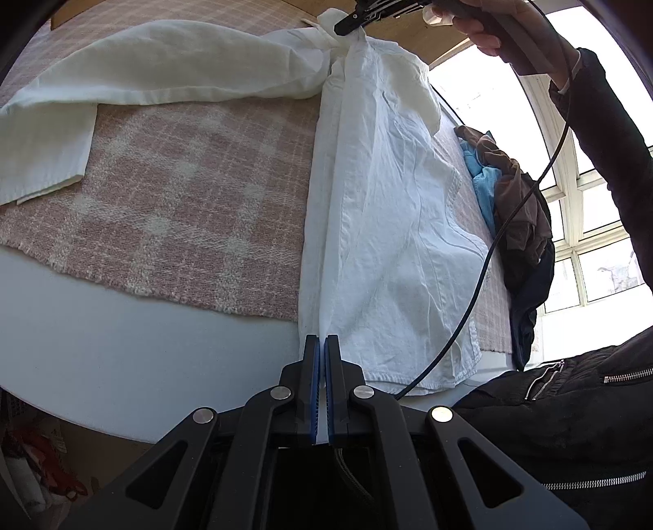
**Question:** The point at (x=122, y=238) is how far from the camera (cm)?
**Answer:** About 9.3 centimeters.

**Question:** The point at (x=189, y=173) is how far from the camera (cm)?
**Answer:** About 12.0 centimeters.

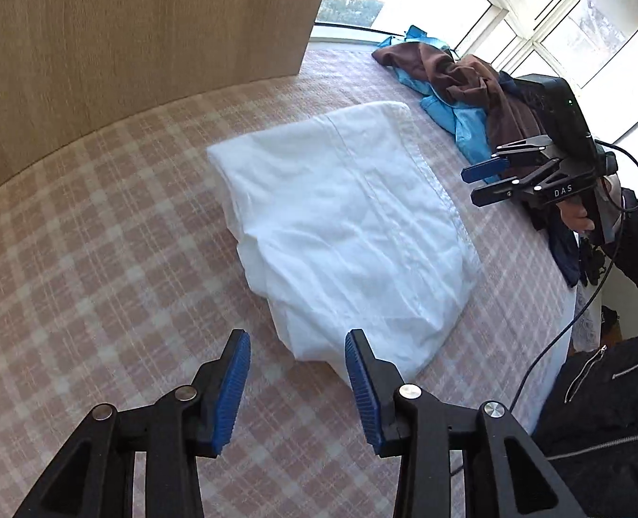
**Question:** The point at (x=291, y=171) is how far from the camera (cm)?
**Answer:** About 20.2 centimeters.

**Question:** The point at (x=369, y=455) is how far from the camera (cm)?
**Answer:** About 19.6 centimeters.

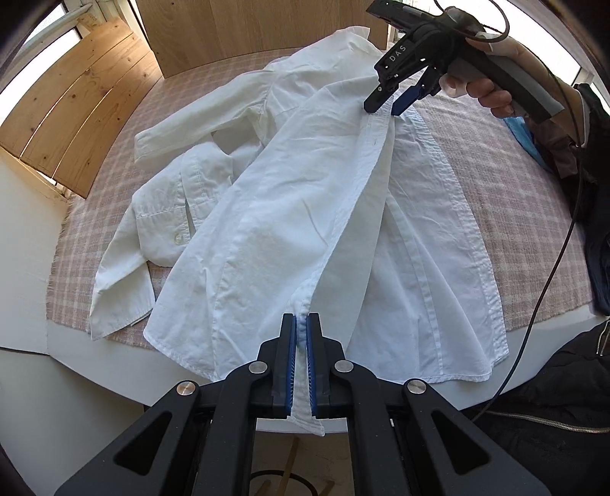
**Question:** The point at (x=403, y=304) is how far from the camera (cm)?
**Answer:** About 20.3 centimeters.

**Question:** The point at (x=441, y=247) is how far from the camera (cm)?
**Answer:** About 21.7 centimeters.

